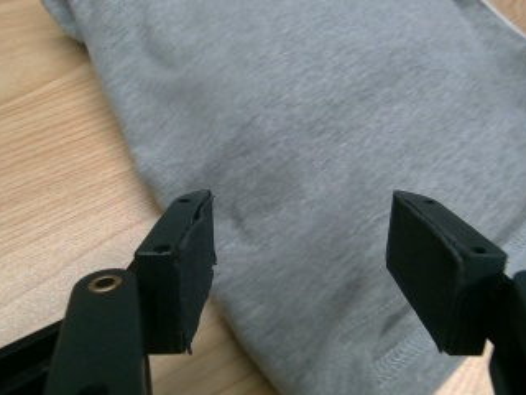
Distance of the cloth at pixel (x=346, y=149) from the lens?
roughly 143 mm
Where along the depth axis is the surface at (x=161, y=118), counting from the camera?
roughly 140 mm
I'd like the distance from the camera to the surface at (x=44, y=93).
roughly 160 mm
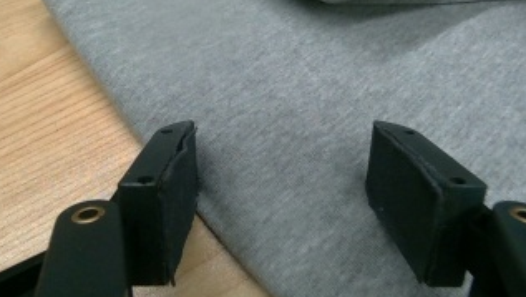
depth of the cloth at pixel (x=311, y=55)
roughly 120 mm
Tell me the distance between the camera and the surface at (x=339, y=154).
roughly 100 mm
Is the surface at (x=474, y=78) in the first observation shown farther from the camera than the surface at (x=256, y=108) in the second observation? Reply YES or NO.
YES
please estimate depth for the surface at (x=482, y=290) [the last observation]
roughly 67 mm
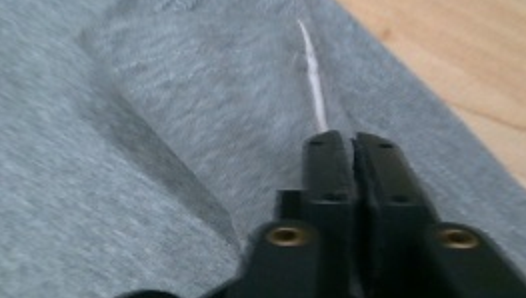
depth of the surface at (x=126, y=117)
roughly 122 mm
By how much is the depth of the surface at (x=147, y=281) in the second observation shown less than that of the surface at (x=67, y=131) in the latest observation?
52 mm
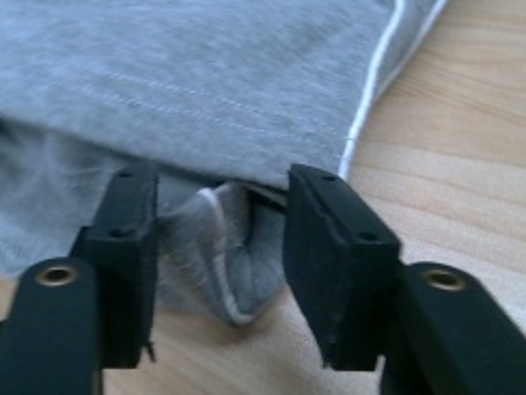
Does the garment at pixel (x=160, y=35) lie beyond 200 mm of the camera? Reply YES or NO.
NO
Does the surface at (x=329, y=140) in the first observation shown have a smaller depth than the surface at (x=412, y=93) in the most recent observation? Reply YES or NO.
YES
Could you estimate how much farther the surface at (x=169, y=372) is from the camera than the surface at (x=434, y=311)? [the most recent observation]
roughly 56 mm
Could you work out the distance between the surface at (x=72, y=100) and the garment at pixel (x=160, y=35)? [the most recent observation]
roughly 35 mm
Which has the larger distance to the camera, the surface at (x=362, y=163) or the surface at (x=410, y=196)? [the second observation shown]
the surface at (x=362, y=163)
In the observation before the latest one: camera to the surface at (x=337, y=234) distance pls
roughly 76 mm
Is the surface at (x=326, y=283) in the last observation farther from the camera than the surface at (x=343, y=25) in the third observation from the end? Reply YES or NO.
NO
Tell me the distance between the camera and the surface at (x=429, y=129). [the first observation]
roughly 152 mm
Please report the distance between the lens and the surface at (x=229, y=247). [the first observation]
roughly 129 mm
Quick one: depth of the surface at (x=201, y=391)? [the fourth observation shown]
roughly 119 mm
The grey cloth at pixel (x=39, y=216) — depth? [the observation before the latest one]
roughly 129 mm
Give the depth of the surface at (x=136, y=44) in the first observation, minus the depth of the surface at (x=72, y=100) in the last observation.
32 mm
